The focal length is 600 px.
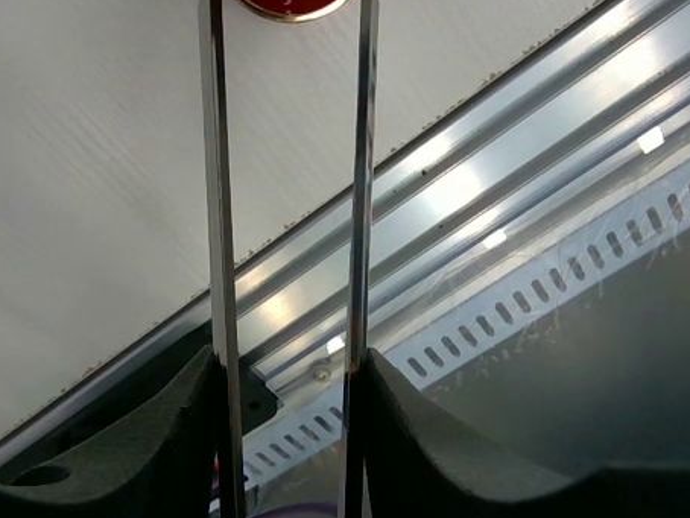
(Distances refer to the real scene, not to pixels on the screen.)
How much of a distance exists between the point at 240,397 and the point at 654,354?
9.62 inches

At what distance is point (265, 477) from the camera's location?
1.205 feet

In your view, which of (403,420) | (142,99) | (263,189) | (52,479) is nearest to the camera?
(52,479)

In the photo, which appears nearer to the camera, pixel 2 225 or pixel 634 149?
pixel 2 225

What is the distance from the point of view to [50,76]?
23.1cm

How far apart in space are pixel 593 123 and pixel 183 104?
0.600ft

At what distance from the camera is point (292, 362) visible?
1.064 feet

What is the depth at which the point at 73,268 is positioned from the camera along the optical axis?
10.80 inches

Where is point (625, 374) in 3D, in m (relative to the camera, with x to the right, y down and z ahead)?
(0.168, 0.070, 0.367)

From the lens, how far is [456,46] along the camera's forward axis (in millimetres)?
253

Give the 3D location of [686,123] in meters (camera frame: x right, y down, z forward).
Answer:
(0.157, -0.062, 0.288)

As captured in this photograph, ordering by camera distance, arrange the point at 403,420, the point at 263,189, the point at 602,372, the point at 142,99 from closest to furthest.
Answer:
the point at 403,420
the point at 142,99
the point at 263,189
the point at 602,372

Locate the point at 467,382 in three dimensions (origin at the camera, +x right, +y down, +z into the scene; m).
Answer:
(0.071, 0.072, 0.351)

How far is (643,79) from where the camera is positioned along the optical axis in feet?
0.899

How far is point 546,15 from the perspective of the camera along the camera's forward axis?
0.830 ft

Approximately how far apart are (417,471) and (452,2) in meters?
0.214

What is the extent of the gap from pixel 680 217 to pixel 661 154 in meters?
0.041

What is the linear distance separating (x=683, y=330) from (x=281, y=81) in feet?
0.892

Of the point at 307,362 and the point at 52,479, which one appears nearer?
the point at 52,479

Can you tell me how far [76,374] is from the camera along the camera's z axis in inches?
12.05

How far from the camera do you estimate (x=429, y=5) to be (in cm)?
24.3

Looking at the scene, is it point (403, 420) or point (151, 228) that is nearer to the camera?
point (403, 420)

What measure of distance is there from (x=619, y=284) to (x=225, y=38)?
0.239 metres
